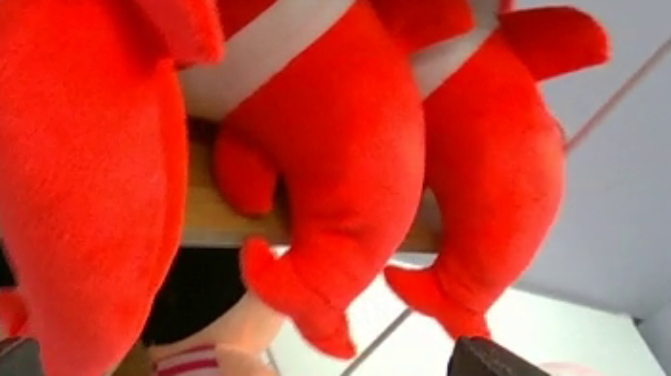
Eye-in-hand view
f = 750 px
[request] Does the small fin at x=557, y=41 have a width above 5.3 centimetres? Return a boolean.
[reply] false
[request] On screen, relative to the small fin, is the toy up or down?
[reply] down
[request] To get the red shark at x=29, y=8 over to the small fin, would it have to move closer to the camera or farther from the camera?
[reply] farther
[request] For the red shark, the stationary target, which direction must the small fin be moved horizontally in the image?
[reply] left
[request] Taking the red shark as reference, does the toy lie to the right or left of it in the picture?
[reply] right
